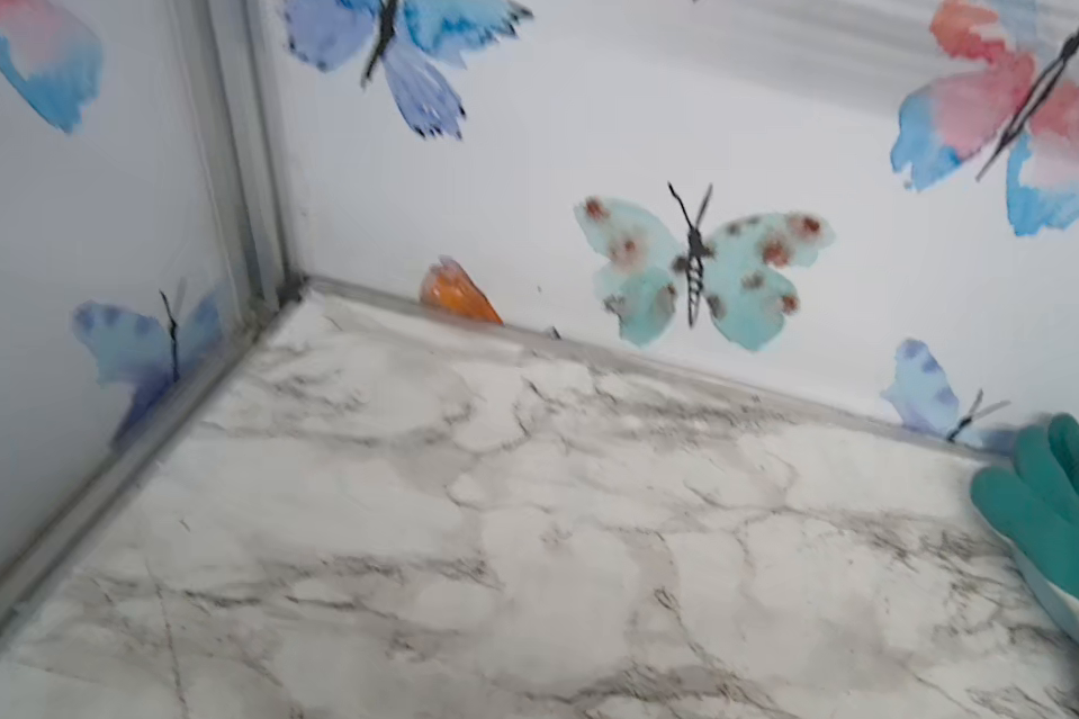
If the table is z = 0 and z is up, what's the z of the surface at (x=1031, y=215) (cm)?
12.6 cm
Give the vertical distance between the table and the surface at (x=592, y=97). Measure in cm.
13.6 cm
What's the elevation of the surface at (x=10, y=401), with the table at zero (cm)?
1.7 cm
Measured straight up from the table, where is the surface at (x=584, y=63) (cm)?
15.0 cm
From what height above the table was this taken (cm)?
28.5 cm
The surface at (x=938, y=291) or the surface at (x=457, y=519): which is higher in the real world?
the surface at (x=938, y=291)
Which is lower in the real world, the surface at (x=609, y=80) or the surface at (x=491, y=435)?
the surface at (x=491, y=435)
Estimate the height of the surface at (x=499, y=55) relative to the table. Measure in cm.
14.6 cm
